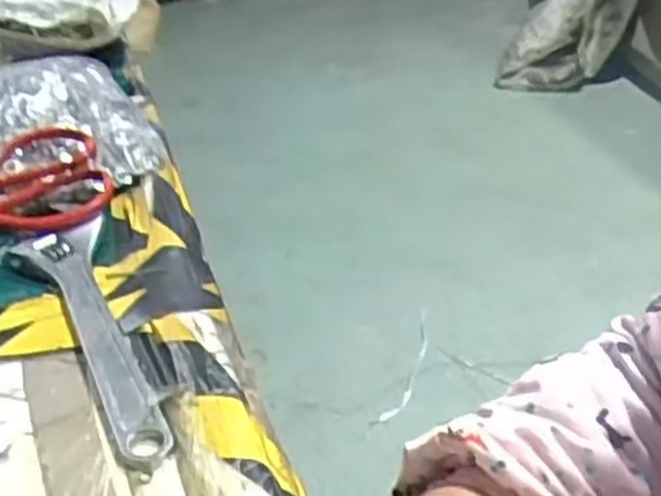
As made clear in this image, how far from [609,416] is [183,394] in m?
0.266

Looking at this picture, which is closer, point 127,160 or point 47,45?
point 127,160

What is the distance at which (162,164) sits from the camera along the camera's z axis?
0.757 meters

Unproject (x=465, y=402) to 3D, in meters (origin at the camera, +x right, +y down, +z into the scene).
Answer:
(0.248, 0.286, 1.624)

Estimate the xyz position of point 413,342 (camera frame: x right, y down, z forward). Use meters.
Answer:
(0.159, 0.183, 1.692)

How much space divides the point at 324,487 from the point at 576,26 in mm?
1786

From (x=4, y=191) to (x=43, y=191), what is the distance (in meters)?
0.032

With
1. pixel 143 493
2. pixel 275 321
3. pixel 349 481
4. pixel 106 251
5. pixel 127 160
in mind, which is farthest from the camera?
pixel 275 321

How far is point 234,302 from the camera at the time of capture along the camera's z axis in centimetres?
176.6

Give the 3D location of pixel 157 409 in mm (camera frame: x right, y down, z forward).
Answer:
(-100, 94, 507)

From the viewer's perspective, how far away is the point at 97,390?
1.753ft

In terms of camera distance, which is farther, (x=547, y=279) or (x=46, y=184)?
(x=547, y=279)

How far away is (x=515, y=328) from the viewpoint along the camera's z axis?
1761mm

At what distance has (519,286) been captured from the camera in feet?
6.107

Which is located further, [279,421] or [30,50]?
[279,421]

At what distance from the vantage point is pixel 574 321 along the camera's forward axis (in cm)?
178.1

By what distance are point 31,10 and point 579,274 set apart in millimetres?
1299

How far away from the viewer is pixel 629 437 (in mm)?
319

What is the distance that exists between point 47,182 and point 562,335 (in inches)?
49.87

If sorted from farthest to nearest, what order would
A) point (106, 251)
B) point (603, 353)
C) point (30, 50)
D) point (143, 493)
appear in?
point (30, 50) > point (106, 251) > point (143, 493) > point (603, 353)

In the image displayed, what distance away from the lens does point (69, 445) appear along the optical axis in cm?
50.0

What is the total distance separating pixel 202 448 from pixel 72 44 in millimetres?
583

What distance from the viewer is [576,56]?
2.617 metres
